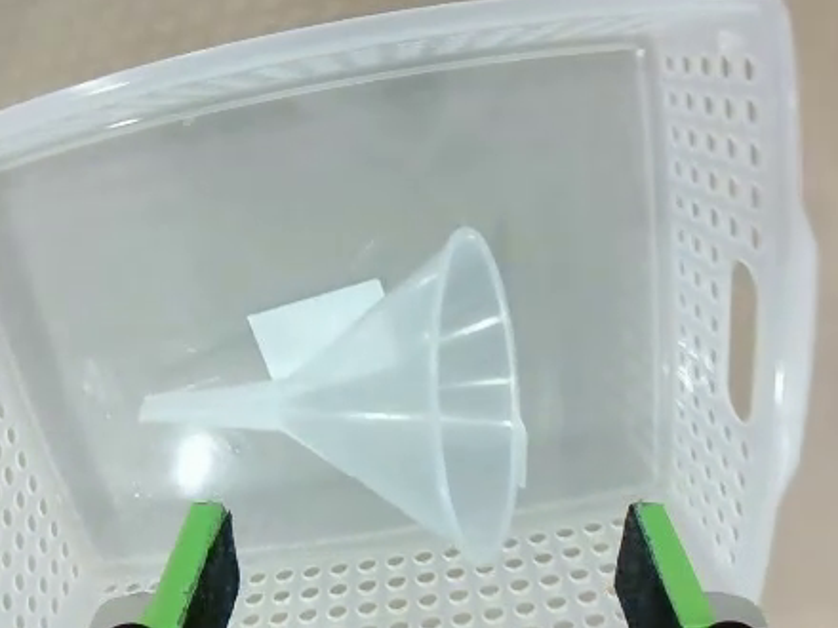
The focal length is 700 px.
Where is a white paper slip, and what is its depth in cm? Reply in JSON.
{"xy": [307, 330], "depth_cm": 25.3}
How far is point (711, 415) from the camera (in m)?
0.23
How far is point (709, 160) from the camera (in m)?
0.19
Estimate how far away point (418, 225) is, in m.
0.24
